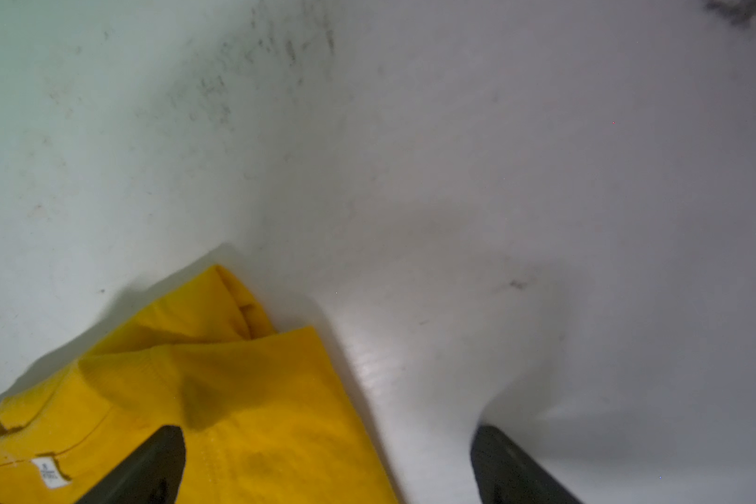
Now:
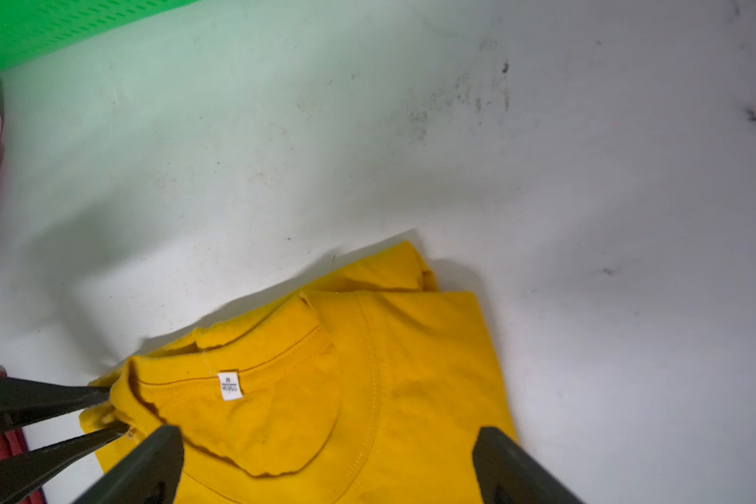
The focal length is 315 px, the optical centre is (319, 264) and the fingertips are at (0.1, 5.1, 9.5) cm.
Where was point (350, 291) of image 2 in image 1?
[145, 350]
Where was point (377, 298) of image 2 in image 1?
[178, 356]
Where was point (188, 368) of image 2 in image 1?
[1, 452]
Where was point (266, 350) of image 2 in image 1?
[68, 432]
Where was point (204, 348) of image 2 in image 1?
[8, 429]
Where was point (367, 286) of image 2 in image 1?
[169, 338]
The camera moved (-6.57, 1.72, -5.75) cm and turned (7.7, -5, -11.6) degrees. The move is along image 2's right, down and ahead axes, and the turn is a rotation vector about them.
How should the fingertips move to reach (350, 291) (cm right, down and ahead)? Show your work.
Same point in image 1: (145, 350)
Lens distortion: small
Without the rotation = (145, 350) rotated by (-7.7, 5, 11.6) degrees = (156, 357)
Disparity in x = 156 - 350 = -194 px
Pixels from centre = 156 - 319 = -163 px
Depth = (focal length · move right - pixels from centre · move ahead) / disparity = (315 · (-6.57) - (-163) · (-5.75)) / (-194) = (-2069.55 - 937.25) / (-194) = -3006.8 / (-194) = 15.5 cm
Right of the camera = (x - centre x) · depth / focal length = (350 - 319) · 15.5 / 315 = 1.5 cm
Down from the camera = (y - centre y) · depth / focal length = (291 - 264) · 15.5 / 315 = 1.3 cm
Offset = (right, down, depth) - fingertips = (1.5, 1.3, 15.5) - (0.1, 5.1, 9.5) = (1.4, -3.8, 6.0) cm
Between the fingers? no
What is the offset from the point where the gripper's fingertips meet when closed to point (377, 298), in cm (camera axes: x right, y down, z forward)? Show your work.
Same point in image 1: (178, 356)
Lens distortion: small
Without the rotation = (178, 356) rotated by (-7.7, 5, 11.6) degrees = (185, 371)
Disparity in x = 185 - 377 = -192 px
Pixels from centre = 185 - 319 = -134 px
Depth = (focal length · move right - pixels from centre · move ahead) / disparity = (315 · (-6.57) - (-134) · (-5.75)) / (-192) = (-2069.55 - 770.5) / (-192) = -2840.05 / (-192) = 14.8 cm
Right of the camera = (x - centre x) · depth / focal length = (377 - 319) · 14.8 / 315 = 2.7 cm
Down from the camera = (y - centre y) · depth / focal length = (298 - 264) · 14.8 / 315 = 1.6 cm
Offset = (right, down, depth) - fingertips = (2.7, 1.6, 14.8) - (0.1, 5.1, 9.5) = (2.6, -3.5, 5.3) cm
Between the fingers? no
